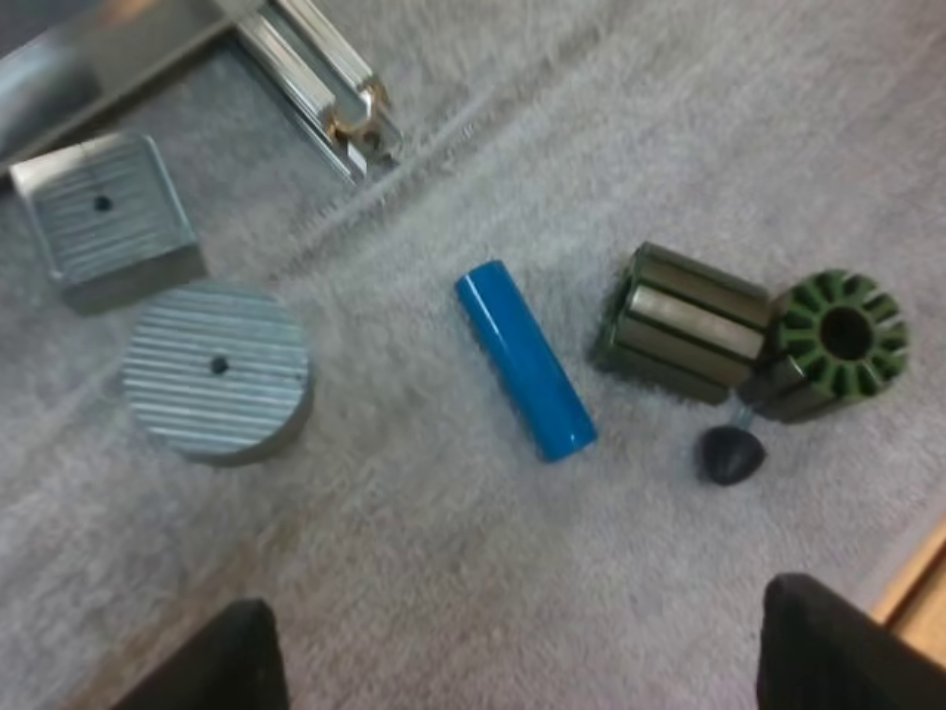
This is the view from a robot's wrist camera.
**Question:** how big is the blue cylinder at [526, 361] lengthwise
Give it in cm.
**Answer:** I'd say 6.4 cm.

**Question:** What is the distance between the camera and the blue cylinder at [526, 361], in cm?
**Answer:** Approximately 27.7 cm.

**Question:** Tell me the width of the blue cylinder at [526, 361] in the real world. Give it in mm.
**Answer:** Probably around 18 mm.

